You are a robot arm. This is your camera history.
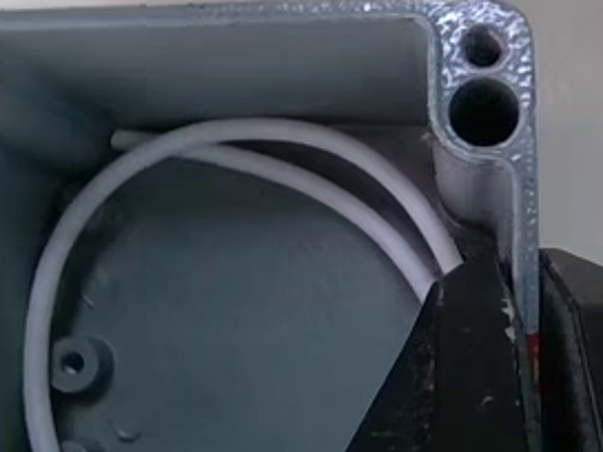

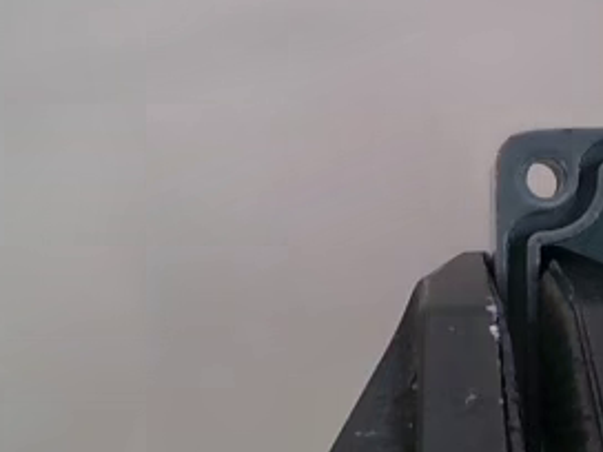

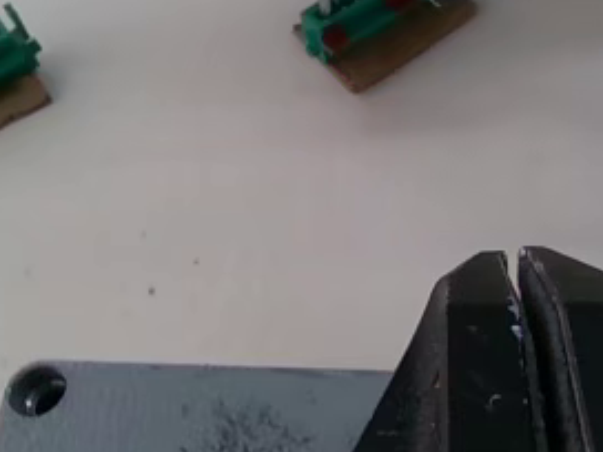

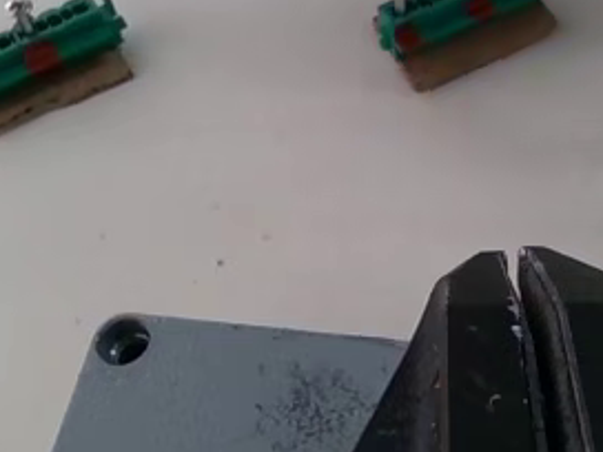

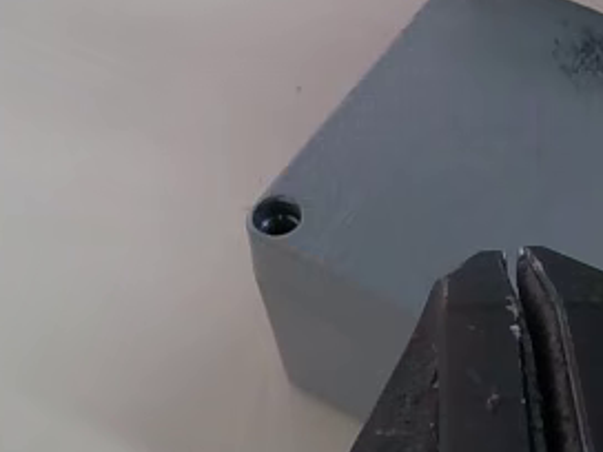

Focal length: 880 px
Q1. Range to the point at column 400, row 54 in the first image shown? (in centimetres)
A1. 9.2 cm

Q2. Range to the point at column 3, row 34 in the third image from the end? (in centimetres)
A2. 22.8 cm

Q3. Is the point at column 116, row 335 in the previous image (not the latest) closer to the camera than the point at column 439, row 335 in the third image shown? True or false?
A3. false

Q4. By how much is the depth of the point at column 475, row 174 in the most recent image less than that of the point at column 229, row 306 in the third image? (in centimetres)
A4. 5.0 cm

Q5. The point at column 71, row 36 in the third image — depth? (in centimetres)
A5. 24.5 cm

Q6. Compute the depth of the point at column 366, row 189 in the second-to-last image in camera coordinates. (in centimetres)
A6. 20.8 cm

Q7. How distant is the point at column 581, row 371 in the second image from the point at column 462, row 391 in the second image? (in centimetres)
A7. 1.0 cm

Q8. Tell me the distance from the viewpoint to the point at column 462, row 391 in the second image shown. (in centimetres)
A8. 6.8 cm

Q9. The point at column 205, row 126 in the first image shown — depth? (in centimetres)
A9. 11.5 cm

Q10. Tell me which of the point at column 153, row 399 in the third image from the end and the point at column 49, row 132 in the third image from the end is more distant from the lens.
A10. the point at column 49, row 132 in the third image from the end

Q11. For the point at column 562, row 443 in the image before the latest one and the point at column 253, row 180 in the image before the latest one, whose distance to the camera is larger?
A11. the point at column 253, row 180 in the image before the latest one

